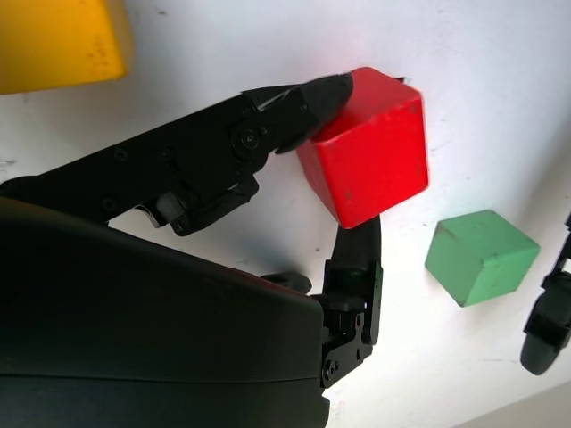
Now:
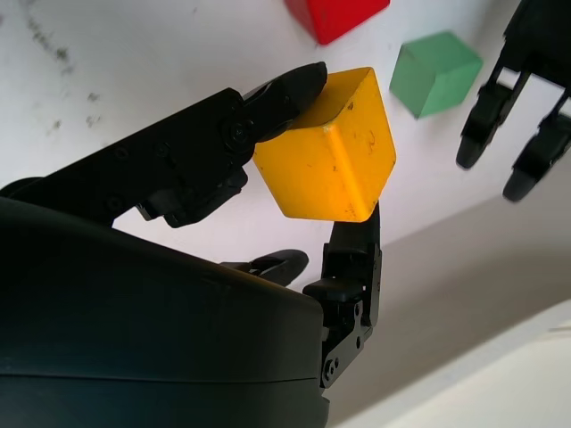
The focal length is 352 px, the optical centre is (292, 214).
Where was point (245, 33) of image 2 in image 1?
[257, 204]
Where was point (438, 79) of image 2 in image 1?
[487, 265]
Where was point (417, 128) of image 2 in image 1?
[458, 308]
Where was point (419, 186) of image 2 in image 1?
[463, 372]
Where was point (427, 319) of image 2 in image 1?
out of view
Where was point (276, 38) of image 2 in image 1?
[292, 210]
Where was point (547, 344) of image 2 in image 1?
out of view
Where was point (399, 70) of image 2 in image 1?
[436, 248]
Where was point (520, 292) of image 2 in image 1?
out of view
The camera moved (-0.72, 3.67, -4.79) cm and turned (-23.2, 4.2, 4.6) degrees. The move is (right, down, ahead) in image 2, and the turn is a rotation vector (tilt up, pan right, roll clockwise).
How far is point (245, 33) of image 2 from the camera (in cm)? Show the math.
In image 1: (257, 204)
Lens distortion: small
Without the rotation = (257, 204) rotated by (23.2, -4.2, -4.6) degrees = (219, 55)
Shift in x = 219 - 245 = -26 px
Pixels from centre = 219 - 292 = -73 px
Depth = (focal length * move right - pixels from centre * move ahead) / shift = (352 * (-0.72) - (-73) * (-4.79)) / (-26) = (-253.44 - 349.67) / (-26) = -603.11 / (-26) = 23.2 cm
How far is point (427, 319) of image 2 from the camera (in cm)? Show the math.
In image 1: out of view, so can't triangulate
Estimated depth ~ 96.6 cm
